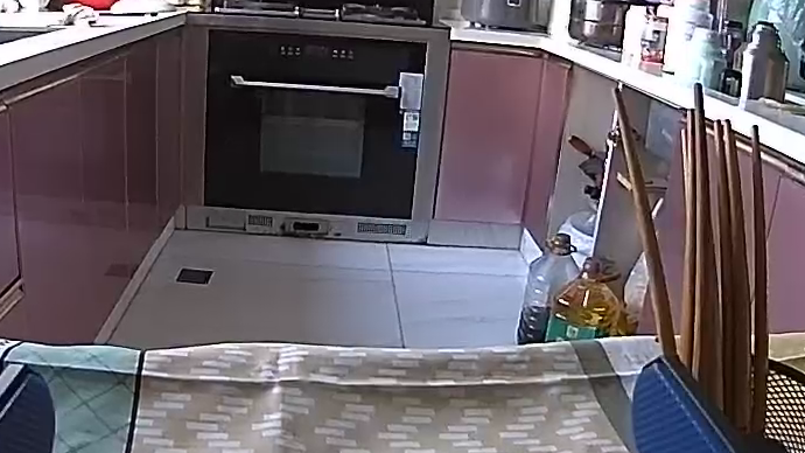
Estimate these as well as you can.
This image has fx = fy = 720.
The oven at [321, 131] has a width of eighty-two centimetres.
